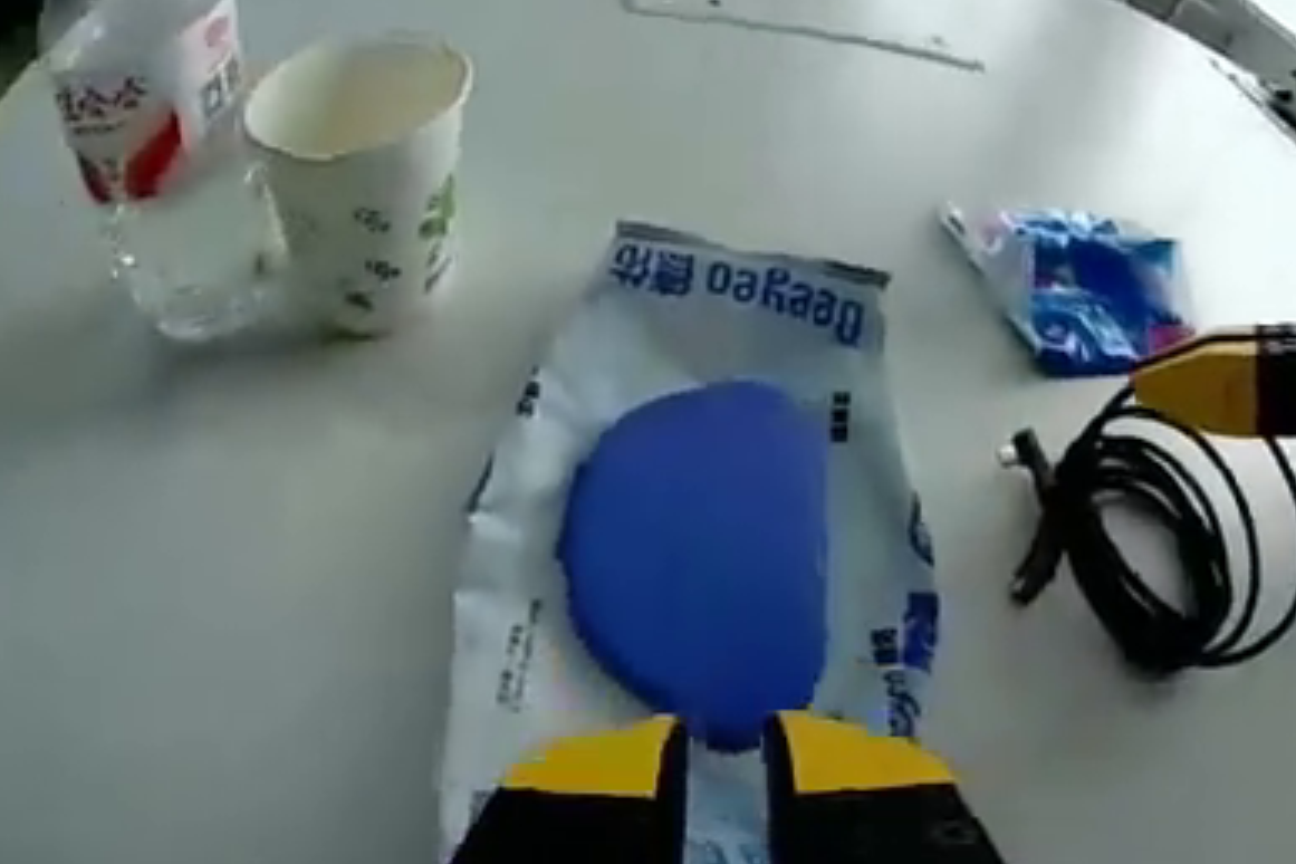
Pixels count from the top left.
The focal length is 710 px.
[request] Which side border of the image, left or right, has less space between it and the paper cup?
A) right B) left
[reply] B
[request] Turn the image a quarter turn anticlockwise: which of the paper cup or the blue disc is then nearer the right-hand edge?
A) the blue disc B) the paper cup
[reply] A
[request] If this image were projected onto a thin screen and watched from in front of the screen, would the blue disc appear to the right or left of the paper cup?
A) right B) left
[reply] A
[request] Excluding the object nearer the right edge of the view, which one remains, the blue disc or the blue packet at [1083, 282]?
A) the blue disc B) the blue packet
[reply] A
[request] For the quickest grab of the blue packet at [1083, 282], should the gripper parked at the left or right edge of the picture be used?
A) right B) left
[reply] A
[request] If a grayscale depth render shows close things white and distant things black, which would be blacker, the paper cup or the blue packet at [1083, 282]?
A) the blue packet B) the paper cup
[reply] A
